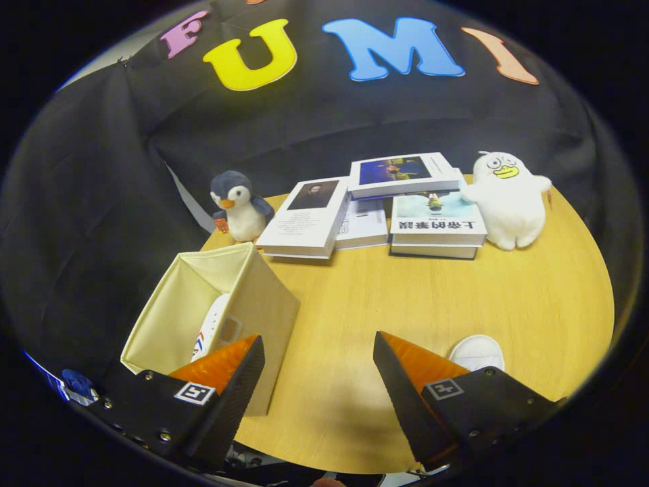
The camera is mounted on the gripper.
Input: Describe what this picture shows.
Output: A two-jawed gripper is over a round wooden table with a stack of books, two plush toys and an open cream-coloured bin, in front of a black cloth with colourful letters on it.
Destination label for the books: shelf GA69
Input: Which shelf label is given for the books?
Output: The books should go to shelf GA69.
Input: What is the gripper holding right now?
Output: Nothing, it's empty.
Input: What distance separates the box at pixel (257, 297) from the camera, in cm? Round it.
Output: approximately 28cm
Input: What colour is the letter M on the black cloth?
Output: Blue.
